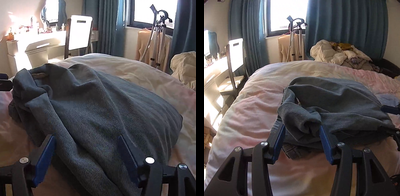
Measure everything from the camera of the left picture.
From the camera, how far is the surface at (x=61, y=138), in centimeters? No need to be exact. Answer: 12cm
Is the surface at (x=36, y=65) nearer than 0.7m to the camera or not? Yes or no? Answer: No
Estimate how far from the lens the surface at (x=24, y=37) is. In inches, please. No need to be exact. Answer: 34in
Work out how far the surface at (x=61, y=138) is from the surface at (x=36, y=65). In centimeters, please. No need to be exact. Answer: 112cm
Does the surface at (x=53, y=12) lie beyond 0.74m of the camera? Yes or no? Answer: Yes
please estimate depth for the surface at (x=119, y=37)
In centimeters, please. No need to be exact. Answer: 146cm
